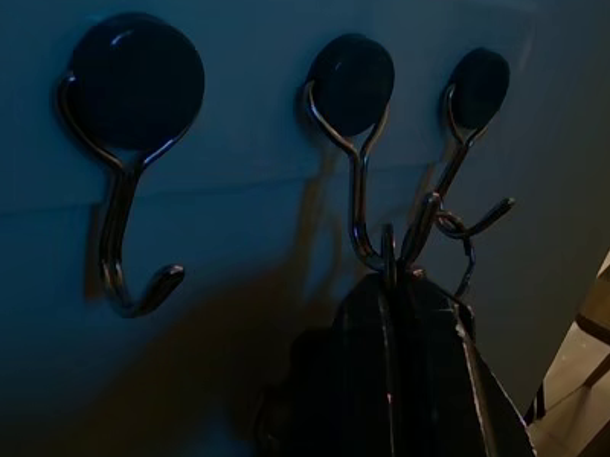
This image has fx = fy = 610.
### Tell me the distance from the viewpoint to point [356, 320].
It's about 8.6 cm away.

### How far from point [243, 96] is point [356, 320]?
~4.2 cm

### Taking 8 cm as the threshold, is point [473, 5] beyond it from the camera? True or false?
True

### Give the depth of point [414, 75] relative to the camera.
About 13.0 cm.

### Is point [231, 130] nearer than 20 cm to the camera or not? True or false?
True

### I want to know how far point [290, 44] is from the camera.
10.4 cm from the camera.

